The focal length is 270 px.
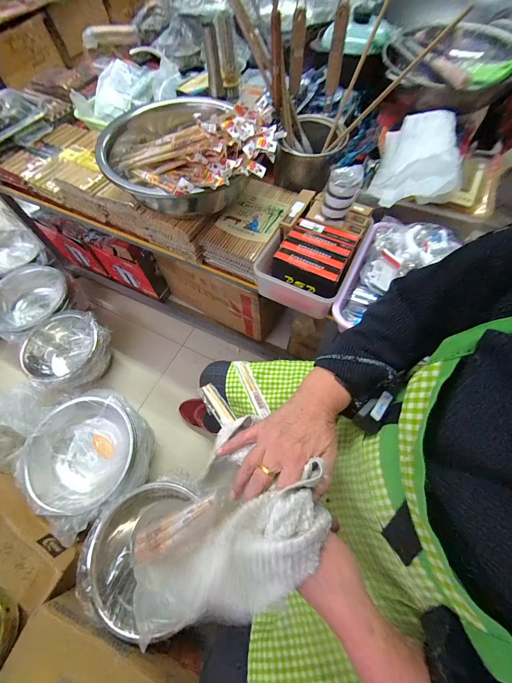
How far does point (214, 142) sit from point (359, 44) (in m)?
0.74

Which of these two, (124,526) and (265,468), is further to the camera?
(124,526)

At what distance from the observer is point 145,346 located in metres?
1.10

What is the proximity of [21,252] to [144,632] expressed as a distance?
147.5cm

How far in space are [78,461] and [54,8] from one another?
8.528 ft

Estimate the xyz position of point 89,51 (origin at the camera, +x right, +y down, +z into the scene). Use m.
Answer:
(-0.684, -1.194, 1.132)

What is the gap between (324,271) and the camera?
1.689 ft

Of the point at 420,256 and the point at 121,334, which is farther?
the point at 121,334

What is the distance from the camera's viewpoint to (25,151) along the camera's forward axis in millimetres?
824

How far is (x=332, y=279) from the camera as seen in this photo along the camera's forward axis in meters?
0.51

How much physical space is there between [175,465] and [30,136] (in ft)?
3.68

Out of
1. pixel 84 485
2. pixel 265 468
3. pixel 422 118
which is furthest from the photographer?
pixel 84 485

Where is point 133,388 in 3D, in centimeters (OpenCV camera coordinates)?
(-45.8, 17.4, 102.9)

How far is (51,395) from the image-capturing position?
92.9cm

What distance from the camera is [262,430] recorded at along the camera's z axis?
1.072ft

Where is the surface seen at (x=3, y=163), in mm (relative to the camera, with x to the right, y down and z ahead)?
(-739, -520, 803)

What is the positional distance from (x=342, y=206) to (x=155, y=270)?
74.5 cm

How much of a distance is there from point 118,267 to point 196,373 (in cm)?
51.1

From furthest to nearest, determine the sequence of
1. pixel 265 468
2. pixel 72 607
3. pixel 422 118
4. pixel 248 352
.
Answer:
1. pixel 248 352
2. pixel 422 118
3. pixel 72 607
4. pixel 265 468

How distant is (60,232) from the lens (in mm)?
1070

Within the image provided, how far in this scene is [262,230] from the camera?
2.021 ft

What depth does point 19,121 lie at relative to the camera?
0.84 m

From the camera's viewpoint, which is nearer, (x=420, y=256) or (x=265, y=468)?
(x=265, y=468)
